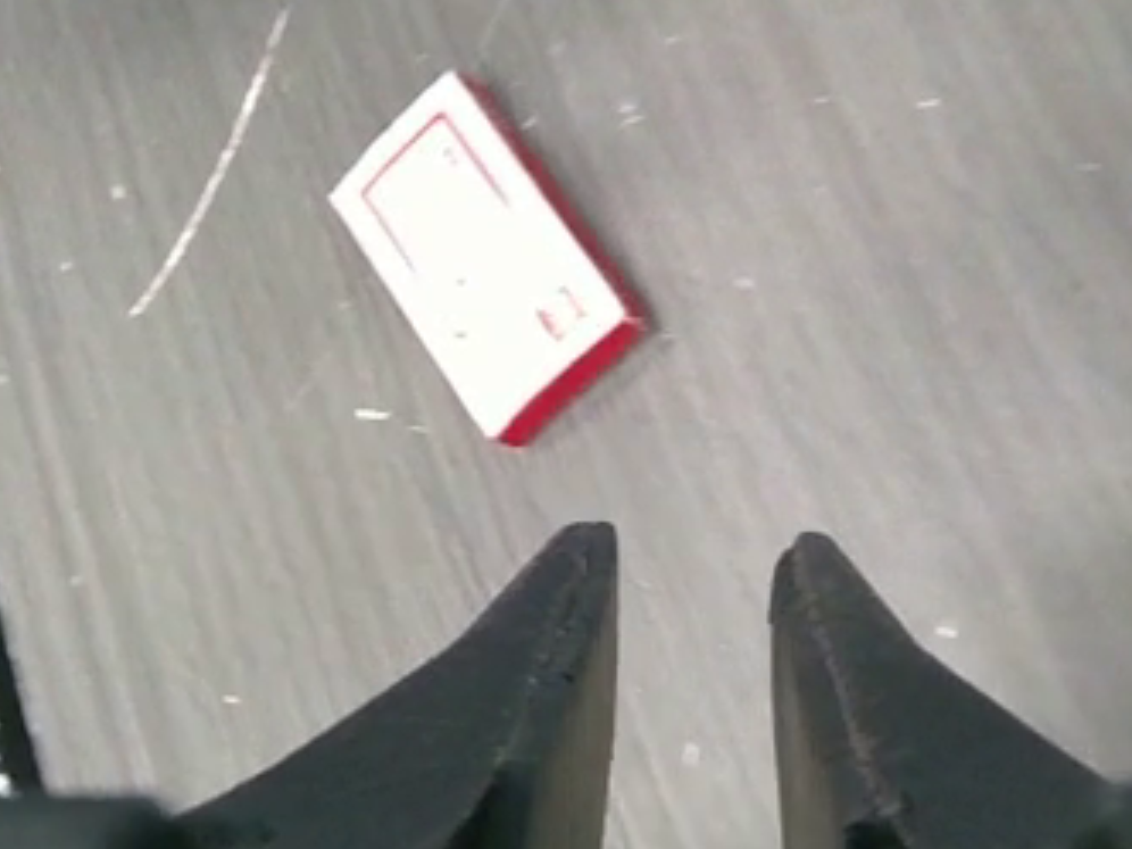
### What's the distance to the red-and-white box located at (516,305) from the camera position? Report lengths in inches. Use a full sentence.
From where the picture was taken, the red-and-white box located at (516,305) is about 11.6 in away.

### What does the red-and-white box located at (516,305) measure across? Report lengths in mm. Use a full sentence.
The true width of the red-and-white box located at (516,305) is 40 mm.

